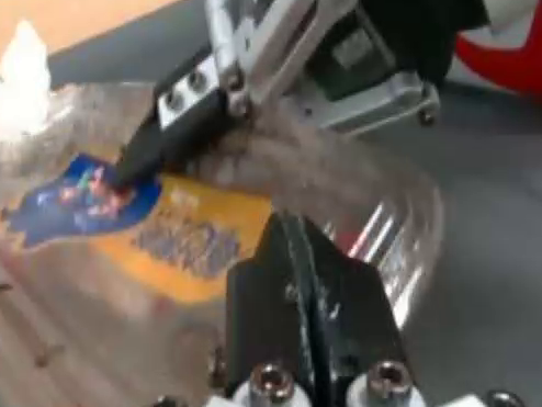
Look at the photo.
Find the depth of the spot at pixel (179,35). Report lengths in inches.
16.9 in
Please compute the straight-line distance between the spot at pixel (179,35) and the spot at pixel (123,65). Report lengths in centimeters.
5.7 cm
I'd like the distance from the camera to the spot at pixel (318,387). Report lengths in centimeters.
10.7 cm
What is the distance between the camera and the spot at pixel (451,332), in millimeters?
183 mm
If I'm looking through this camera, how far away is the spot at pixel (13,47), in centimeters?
28.2 cm
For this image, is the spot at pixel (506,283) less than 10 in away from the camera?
Yes
